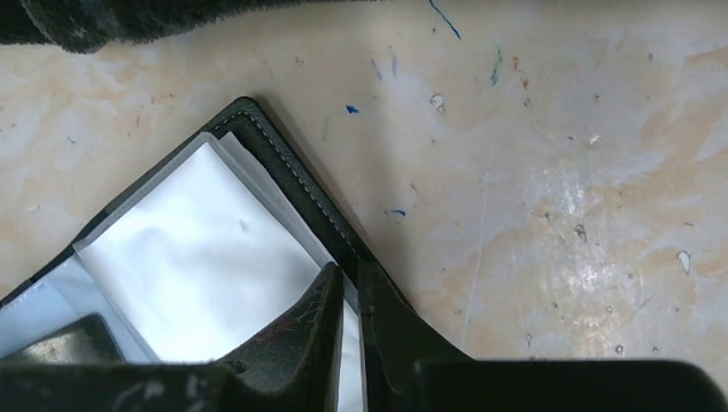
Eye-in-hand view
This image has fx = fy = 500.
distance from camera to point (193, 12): 109 mm.
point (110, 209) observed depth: 161 mm.
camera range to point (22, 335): 164 mm.
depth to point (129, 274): 156 mm.
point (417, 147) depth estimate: 150 mm.
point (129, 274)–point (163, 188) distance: 30 mm.
